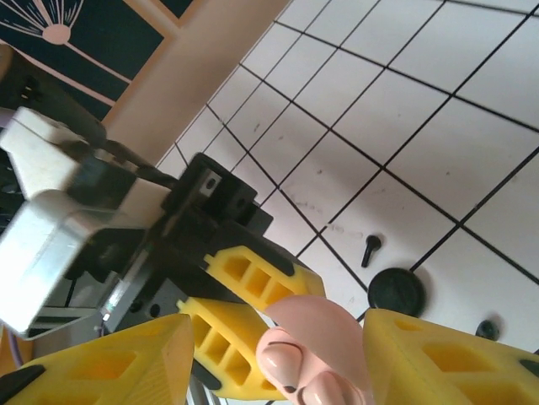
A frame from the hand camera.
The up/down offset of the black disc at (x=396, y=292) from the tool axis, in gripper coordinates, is 12 centimeters down.
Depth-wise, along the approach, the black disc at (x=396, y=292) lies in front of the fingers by 15 centimeters.
